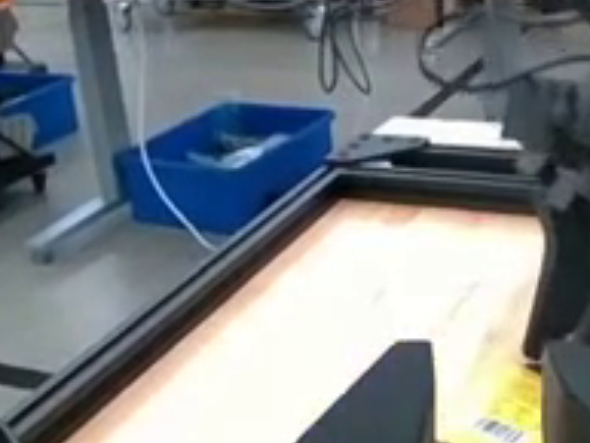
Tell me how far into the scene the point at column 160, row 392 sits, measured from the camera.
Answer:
~0.50 m.
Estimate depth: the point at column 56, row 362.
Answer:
~2.28 m.
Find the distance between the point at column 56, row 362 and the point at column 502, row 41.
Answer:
~1.24 m.
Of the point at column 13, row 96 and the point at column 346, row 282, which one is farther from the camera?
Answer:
The point at column 13, row 96.
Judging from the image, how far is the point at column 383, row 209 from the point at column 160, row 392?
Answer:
~0.24 m.
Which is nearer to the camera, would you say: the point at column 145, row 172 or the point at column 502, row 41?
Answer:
The point at column 502, row 41.
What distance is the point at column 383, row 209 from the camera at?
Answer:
~0.68 m.
